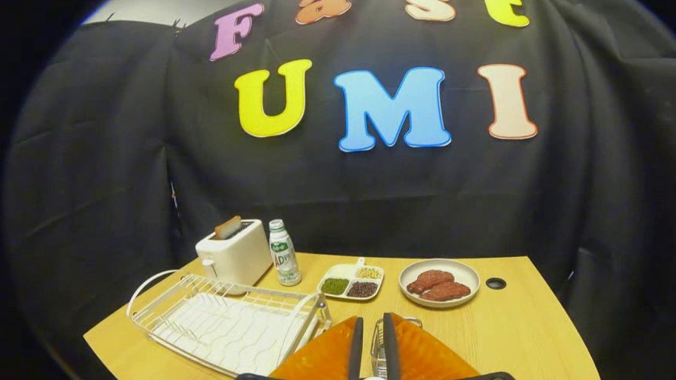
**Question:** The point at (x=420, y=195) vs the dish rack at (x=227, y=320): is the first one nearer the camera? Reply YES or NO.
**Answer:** NO

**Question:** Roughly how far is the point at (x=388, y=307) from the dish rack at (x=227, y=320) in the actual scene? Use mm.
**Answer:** 375 millimetres

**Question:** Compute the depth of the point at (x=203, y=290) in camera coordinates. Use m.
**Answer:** Estimated at 0.580 metres.

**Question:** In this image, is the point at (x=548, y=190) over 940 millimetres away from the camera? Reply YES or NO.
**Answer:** NO

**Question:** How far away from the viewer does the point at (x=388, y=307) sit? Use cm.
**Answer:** The depth is 50.8 centimetres.

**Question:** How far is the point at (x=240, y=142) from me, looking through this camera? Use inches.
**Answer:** The point at (x=240, y=142) sits about 34.3 inches away.

